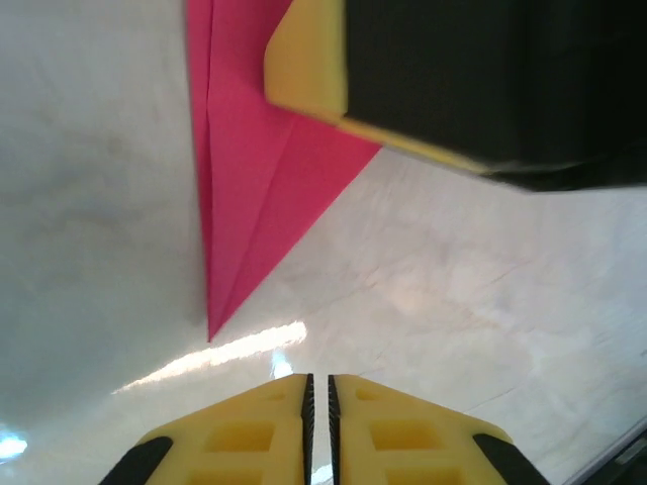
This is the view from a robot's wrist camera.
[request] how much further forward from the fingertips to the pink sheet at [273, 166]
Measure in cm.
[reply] 5.0 cm or so.
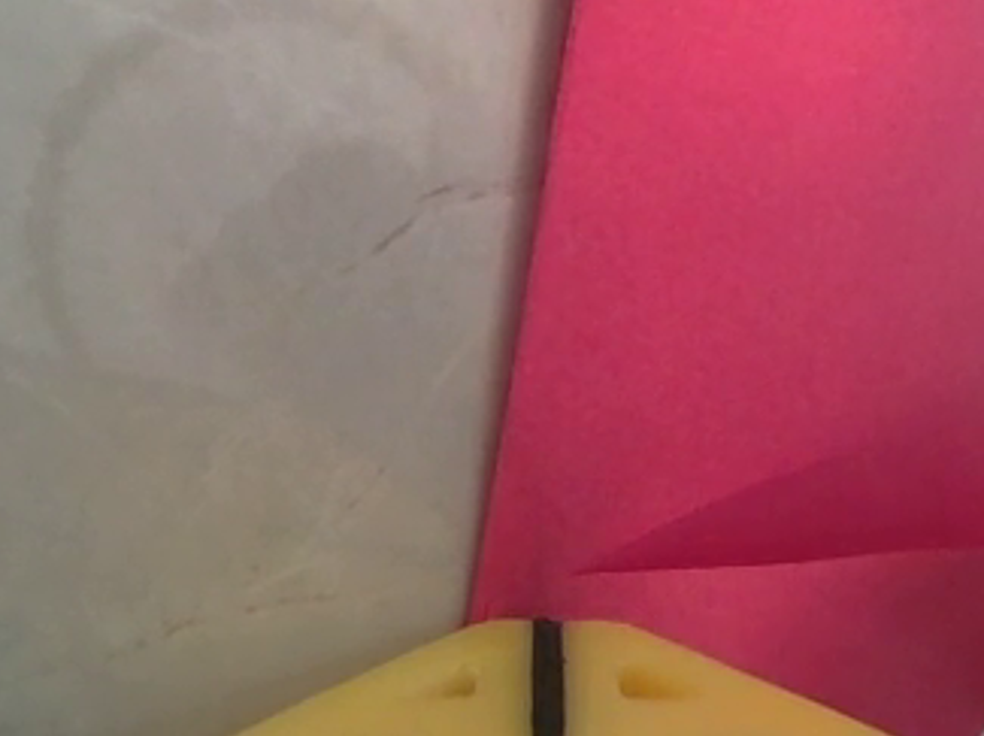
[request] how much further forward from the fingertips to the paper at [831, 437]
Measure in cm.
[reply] 2.9 cm or so.
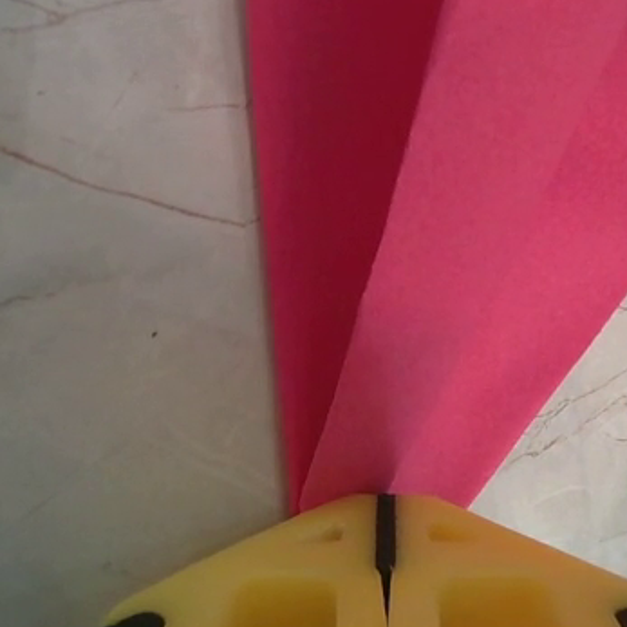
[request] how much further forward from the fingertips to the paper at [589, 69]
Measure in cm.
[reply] 1.8 cm or so.
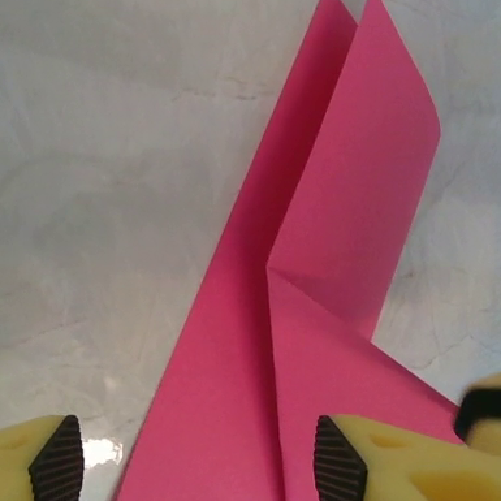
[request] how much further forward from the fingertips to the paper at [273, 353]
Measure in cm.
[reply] 6.8 cm or so.
